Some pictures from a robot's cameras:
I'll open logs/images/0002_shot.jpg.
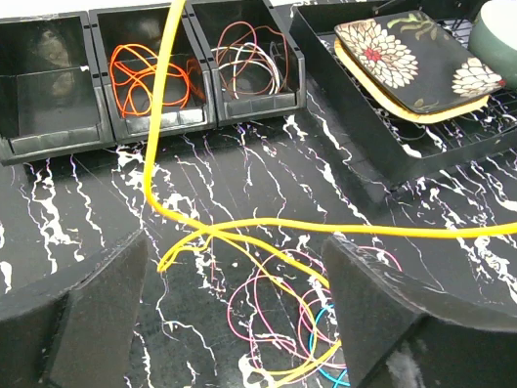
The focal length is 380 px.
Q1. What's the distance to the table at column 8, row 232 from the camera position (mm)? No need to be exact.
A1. 383 mm

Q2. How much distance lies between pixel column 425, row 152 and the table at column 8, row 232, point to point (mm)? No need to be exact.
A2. 515 mm

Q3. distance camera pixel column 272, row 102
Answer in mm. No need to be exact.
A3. 479 mm

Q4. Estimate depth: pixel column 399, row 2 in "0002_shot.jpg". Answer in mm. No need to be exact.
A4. 604 mm

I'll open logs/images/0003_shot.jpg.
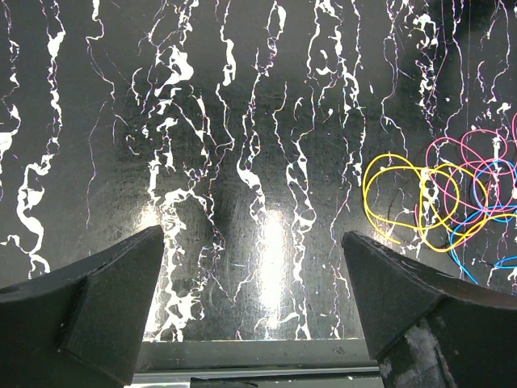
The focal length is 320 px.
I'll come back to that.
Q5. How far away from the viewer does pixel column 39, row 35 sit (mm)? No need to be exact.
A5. 316 mm

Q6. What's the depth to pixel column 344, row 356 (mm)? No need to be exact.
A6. 357 mm

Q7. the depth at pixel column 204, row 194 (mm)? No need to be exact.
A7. 335 mm

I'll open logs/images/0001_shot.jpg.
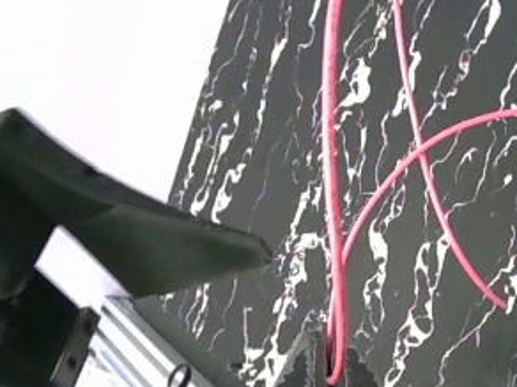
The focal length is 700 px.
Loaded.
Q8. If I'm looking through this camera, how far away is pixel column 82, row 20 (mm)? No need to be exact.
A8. 760 mm

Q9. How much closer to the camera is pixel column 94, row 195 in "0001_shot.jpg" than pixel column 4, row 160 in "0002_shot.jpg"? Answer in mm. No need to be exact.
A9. 102 mm

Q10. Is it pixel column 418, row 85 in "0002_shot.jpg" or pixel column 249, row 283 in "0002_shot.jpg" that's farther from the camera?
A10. Pixel column 418, row 85 in "0002_shot.jpg"

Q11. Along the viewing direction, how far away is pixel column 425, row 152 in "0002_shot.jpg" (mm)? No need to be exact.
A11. 523 mm

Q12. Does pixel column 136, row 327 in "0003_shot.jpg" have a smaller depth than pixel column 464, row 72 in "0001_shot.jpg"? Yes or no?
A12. Yes

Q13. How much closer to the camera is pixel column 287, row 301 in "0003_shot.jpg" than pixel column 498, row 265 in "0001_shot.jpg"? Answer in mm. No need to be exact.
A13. 109 mm

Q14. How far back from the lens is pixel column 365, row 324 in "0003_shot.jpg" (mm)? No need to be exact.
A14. 120 mm

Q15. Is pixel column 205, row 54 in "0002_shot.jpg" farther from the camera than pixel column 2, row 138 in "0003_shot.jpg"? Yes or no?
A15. Yes

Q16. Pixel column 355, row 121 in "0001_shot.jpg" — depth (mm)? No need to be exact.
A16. 586 mm

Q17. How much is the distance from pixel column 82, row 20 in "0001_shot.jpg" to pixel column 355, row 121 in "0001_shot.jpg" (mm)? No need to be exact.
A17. 335 mm

